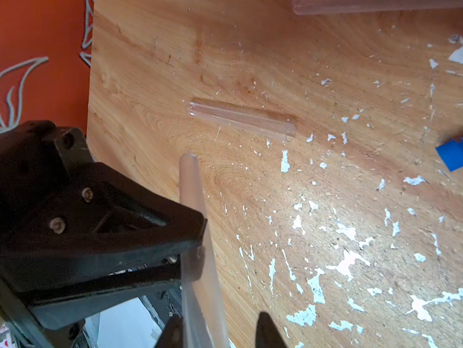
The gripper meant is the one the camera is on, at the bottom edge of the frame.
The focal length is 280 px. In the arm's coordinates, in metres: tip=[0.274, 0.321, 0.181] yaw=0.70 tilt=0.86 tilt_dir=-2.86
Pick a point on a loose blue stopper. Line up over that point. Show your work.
Loose blue stopper: at (461, 150)
Where the gripper would land: (385, 219)
Error right in the picture ≈ 0.039 m
Error up in the picture ≈ 0.051 m
Picture right, in the arm's axes = (cos(yaw), sin(yaw)) = (cos(0.70), sin(0.70)) = (0.765, 0.644)
Picture up, in the arm's axes = (-sin(yaw), cos(yaw)) = (-0.644, 0.765)
Move = error right * picture right + error up * picture up = 0.039 * (0.765, 0.644) + 0.051 * (-0.644, 0.765) = (-0.003, 0.064) m
Goal = tip + move = (0.274, 0.321) + (-0.003, 0.064) = (0.271, 0.385) m
Length of the move = sqrt((-0.003)^2 + 0.064^2) = 0.064 m
Lined up to begin with (within 0.02 m)? 0.064 >= 0.02, so no
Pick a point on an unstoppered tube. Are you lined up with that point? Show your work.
Unstoppered tube: at (240, 122)
Where the gripper would land: (385, 219)
Error right in the picture ≈ -0.139 m
Error up in the picture ≈ 0.066 m
Picture right, in the arm's axes = (cos(yaw), sin(yaw)) = (cos(0.70), sin(0.70)) = (0.765, 0.644)
Picture up, in the arm's axes = (-sin(yaw), cos(yaw)) = (-0.644, 0.765)
Move = error right * picture right + error up * picture up = -0.139 * (0.765, 0.644) + 0.066 * (-0.644, 0.765) = (-0.149, -0.039) m
Goal = tip + move = (0.274, 0.321) + (-0.149, -0.039) = (0.125, 0.282) m
Length of the move = sqrt((-0.149)^2 + (-0.039)^2) = 0.154 m
Lined up (within 0.02 m)? 0.154 >= 0.02, so no
